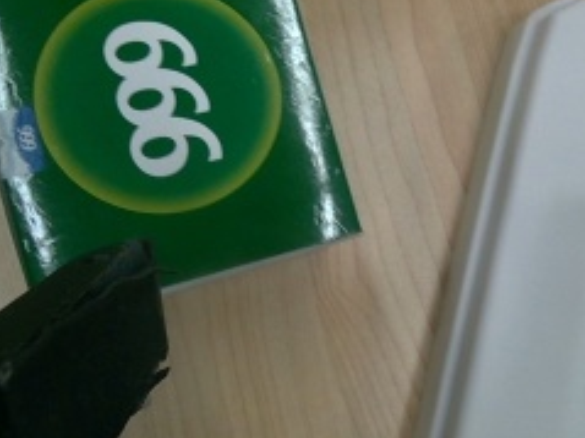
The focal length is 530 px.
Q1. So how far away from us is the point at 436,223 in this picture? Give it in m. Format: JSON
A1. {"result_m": 0.206}

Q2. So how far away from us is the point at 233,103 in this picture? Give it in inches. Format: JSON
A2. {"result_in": 5.1}

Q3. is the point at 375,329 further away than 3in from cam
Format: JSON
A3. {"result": true}

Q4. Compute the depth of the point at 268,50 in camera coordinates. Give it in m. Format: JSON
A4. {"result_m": 0.131}

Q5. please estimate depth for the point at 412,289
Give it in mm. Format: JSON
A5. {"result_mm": 203}

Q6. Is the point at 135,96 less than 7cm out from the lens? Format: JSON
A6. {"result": false}

